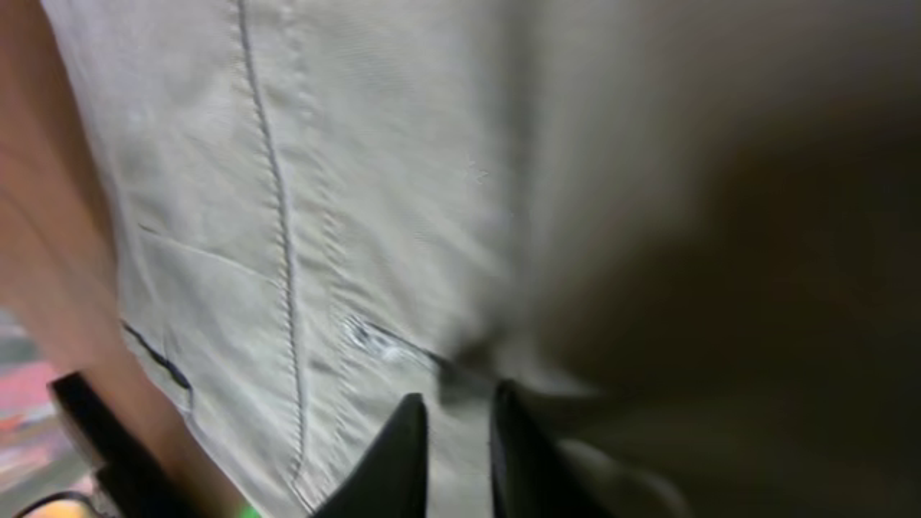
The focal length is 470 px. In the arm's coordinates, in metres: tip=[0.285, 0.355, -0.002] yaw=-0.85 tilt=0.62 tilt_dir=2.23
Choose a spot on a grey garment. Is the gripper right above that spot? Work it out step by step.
Grey garment: at (570, 194)
Where the gripper would land: (471, 412)
Gap right in the picture: about 0.017 m
Gap up in the picture: about 0.050 m
Picture right, in the arm's axes = (cos(yaw), sin(yaw)) = (cos(-0.85), sin(-0.85)) = (0.660, -0.751)
Picture up, in the arm's axes = (-sin(yaw), cos(yaw)) = (0.751, 0.660)
Move = gap right * picture right + gap up * picture up = 0.017 * (0.660, -0.751) + 0.050 * (0.751, 0.660) = (0.049, 0.020) m
Target = tip + move = (0.285, 0.355) + (0.049, 0.020) = (0.334, 0.375) m
Distance to move = sqrt(0.049^2 + 0.020^2) = 0.053 m
Lined up (within 0.02 m)? 0.053 >= 0.02, so no
